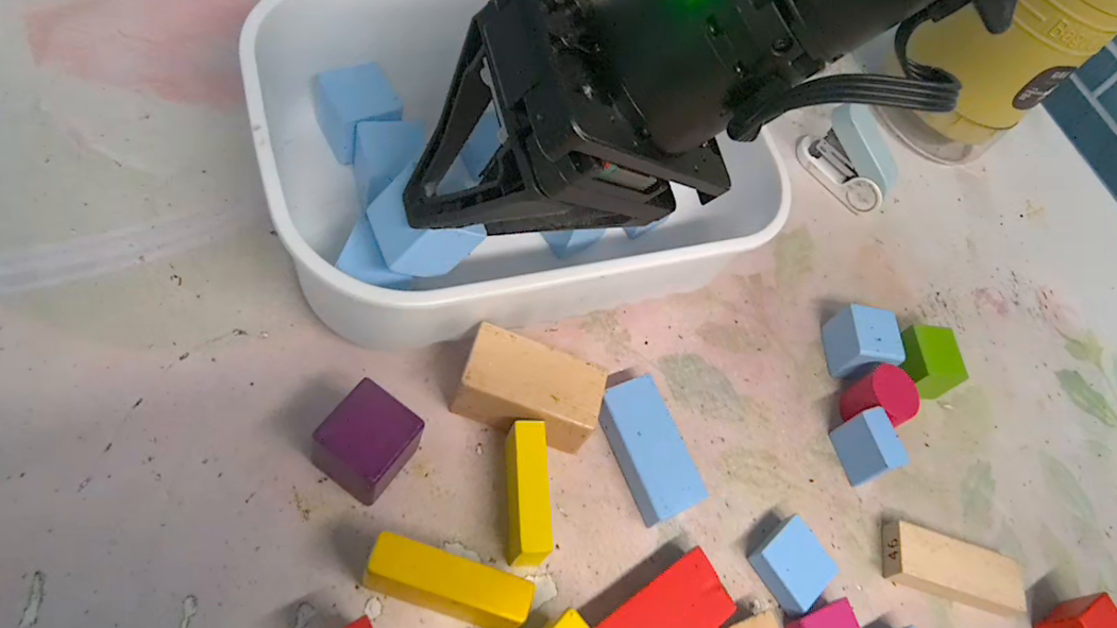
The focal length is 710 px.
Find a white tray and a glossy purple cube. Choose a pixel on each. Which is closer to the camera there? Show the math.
White tray: pixel (322, 23), depth ≈ 32.4 cm
Glossy purple cube: pixel (365, 440), depth ≈ 26.4 cm
Compare the depths: 26.4 < 32.4
Closer to the camera: glossy purple cube
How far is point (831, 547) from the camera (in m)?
0.348
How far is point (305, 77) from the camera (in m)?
0.336
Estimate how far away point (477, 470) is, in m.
0.301
